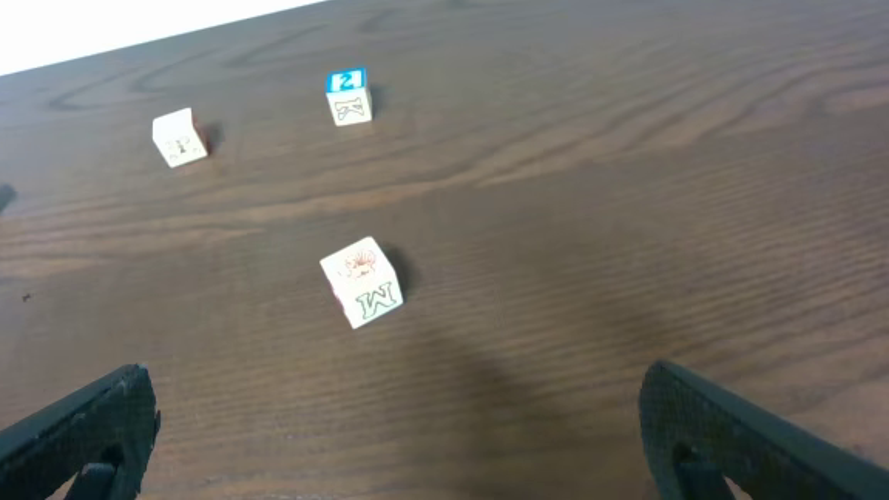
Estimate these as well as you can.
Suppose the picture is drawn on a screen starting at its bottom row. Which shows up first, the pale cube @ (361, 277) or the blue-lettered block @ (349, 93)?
the pale cube

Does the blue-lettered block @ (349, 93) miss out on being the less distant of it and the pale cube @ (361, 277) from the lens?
yes

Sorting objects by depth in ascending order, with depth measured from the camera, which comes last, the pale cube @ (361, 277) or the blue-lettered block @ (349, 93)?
the blue-lettered block

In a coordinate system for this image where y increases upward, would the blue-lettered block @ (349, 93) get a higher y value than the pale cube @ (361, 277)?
yes

